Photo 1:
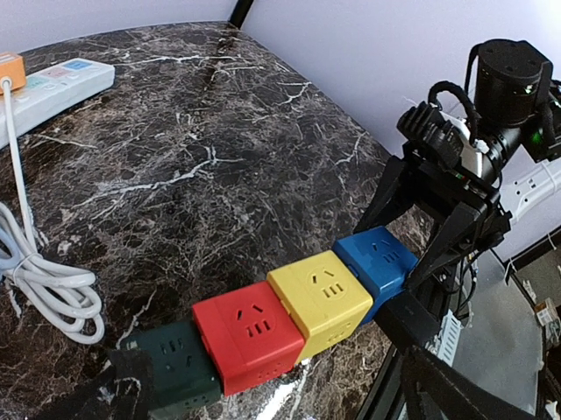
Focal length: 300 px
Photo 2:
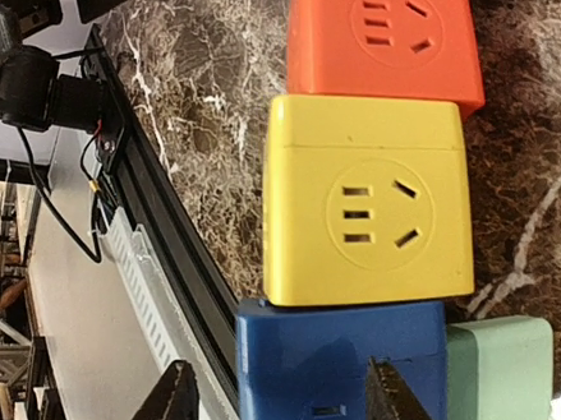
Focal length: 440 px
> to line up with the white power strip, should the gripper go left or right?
left
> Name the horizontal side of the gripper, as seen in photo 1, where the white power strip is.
left
